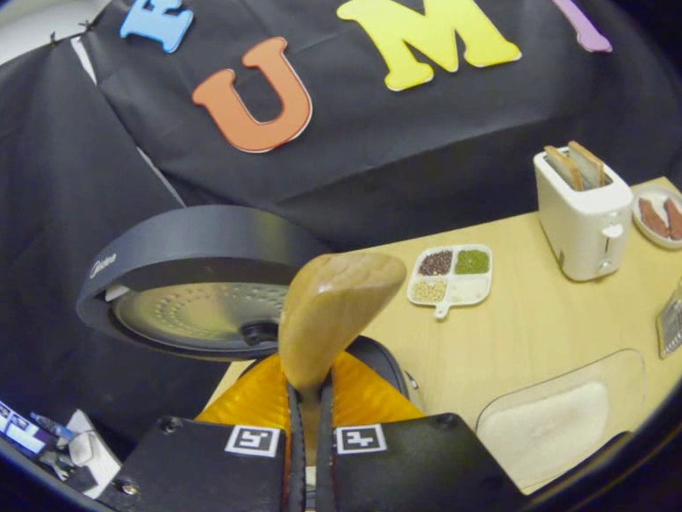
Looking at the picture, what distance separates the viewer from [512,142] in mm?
536

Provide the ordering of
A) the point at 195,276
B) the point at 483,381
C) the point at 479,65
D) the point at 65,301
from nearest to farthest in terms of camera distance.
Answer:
the point at 195,276 → the point at 483,381 → the point at 479,65 → the point at 65,301

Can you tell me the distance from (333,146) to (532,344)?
0.635 m

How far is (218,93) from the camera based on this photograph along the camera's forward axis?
0.590 meters

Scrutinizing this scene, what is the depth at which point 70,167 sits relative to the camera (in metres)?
0.579

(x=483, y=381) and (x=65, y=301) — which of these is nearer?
(x=483, y=381)

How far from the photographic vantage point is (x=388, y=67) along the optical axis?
0.501 metres

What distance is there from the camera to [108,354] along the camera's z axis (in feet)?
2.499

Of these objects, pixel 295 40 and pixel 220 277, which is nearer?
pixel 220 277

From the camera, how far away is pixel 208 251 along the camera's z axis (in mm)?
108

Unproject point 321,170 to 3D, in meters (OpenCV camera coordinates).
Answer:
(-0.046, -0.247, 0.694)

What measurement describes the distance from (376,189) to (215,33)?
665 mm

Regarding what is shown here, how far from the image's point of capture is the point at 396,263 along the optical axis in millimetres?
86

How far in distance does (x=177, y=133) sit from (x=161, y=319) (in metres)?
0.744

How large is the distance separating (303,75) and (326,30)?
149 mm

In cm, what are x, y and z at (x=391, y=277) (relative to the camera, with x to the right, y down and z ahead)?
(1.5, 0.7, 8.1)

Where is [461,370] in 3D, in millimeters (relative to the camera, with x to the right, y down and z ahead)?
(188, 197, 373)

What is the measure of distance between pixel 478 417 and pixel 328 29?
878 millimetres

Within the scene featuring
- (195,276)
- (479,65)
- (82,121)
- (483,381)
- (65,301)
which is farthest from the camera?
(65,301)

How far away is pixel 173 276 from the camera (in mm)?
111

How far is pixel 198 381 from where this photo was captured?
923 millimetres

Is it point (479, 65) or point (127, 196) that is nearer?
point (479, 65)

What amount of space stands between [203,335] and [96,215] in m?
0.845
